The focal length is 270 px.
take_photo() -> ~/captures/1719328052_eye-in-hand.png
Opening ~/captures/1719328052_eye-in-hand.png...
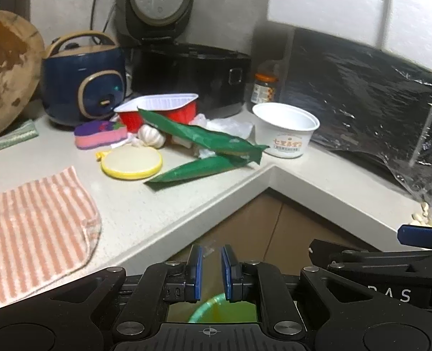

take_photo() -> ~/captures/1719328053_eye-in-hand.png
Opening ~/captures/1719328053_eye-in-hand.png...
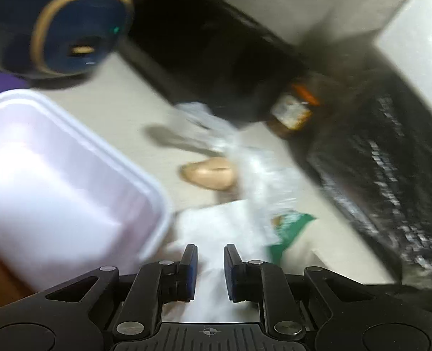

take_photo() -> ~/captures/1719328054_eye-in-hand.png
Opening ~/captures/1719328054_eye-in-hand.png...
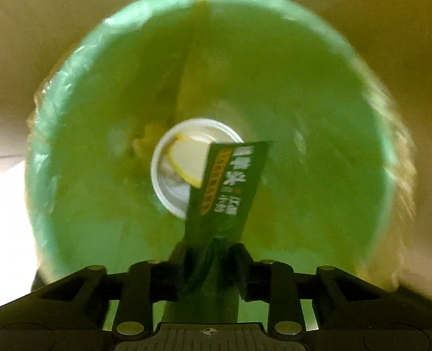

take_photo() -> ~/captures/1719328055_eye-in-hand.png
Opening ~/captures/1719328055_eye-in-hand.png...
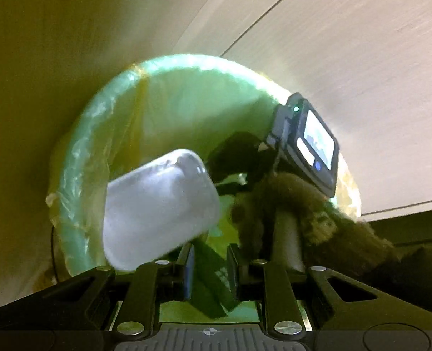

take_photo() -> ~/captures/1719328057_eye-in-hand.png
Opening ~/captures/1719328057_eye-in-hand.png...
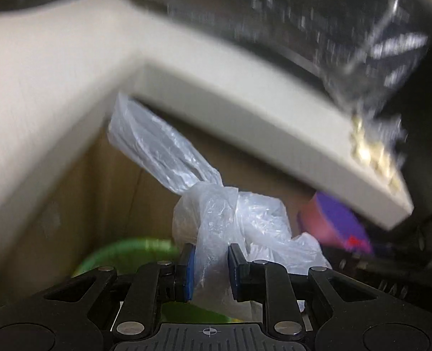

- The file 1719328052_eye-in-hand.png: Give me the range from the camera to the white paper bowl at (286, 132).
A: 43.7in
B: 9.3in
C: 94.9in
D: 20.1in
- D
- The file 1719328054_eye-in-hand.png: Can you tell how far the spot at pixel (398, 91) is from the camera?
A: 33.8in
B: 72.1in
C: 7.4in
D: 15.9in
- C
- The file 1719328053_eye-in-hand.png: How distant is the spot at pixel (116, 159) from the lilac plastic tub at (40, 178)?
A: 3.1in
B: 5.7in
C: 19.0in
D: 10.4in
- A
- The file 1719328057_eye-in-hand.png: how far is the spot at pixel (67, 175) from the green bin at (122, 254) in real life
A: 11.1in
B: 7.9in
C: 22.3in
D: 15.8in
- A
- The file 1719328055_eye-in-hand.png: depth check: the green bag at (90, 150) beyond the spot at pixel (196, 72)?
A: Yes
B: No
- B
